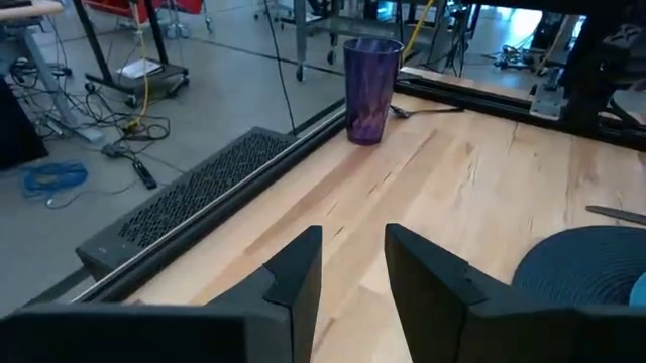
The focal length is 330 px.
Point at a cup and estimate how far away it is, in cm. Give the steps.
Location: (368, 90)
Opposite edges: (372, 36), (372, 144)
Apparent size = 144 − 36 = 108 px
True size ≈ 17.3 cm
Depth = focal length × true size / apparent size = 330 × 17.3 / 108 = 52.9 cm
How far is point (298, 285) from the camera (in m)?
0.065
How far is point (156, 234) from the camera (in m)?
0.689
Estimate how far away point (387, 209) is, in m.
0.435
